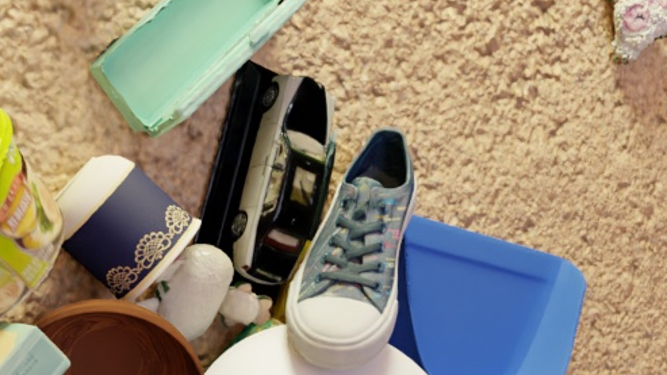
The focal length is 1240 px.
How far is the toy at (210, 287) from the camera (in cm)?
96.1
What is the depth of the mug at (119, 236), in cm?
91.9
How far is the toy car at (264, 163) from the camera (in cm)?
100.1
